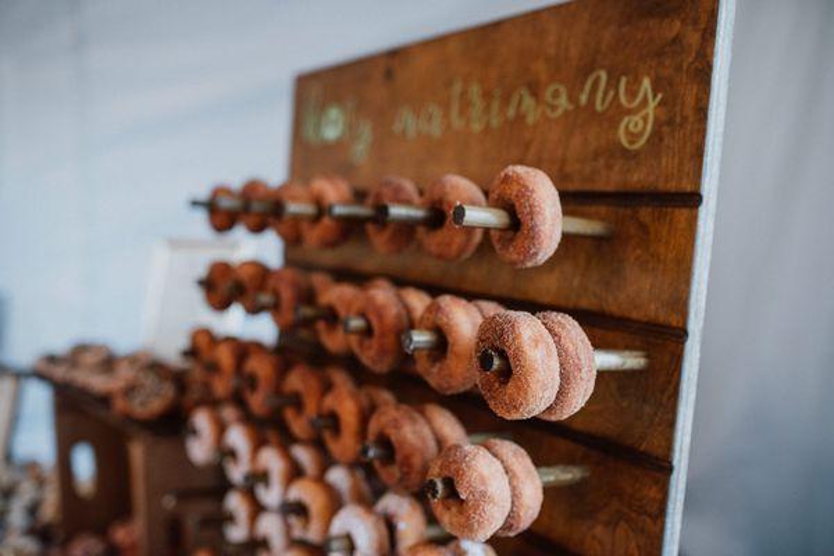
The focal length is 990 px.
Determine whether the sugared donut at column 523, row 364 is wider than 3.9 inches. -> no
